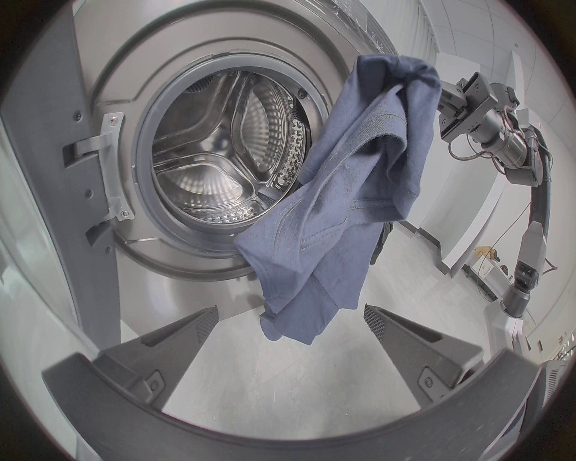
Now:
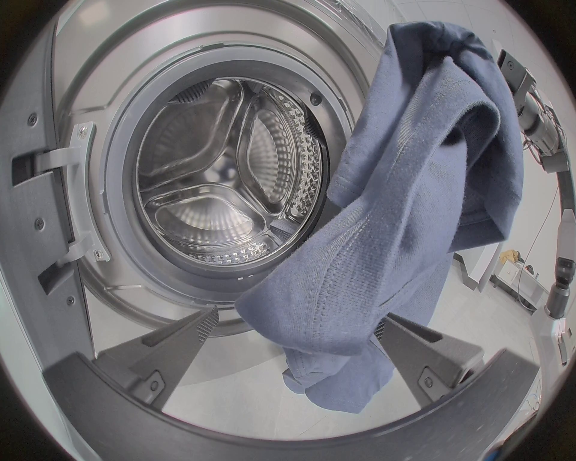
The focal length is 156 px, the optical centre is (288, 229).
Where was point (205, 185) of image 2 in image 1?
[200, 153]
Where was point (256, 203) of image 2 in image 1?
[246, 171]
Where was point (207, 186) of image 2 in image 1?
[202, 155]
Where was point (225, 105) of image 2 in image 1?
[223, 79]
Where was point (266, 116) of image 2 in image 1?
[260, 90]
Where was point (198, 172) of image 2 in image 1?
[194, 142]
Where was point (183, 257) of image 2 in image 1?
[187, 216]
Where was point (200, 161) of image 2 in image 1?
[196, 132]
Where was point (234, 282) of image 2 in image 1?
[227, 237]
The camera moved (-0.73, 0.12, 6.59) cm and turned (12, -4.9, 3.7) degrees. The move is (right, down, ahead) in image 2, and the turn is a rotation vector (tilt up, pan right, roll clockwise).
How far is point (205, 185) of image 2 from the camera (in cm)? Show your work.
In image 1: (200, 153)
Lens distortion: too large to triangulate
Estimated depth ≈ 37.3 cm
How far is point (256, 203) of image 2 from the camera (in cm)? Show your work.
In image 1: (246, 171)
Lens distortion: small
With the camera's turn undone = (246, 171) rotated by (-12, 4.9, -3.7) degrees = (259, 209)
Parallax in y = 209 − 203 = 6 px, too small to triangulate
Estimated depth ≈ 48.0 cm
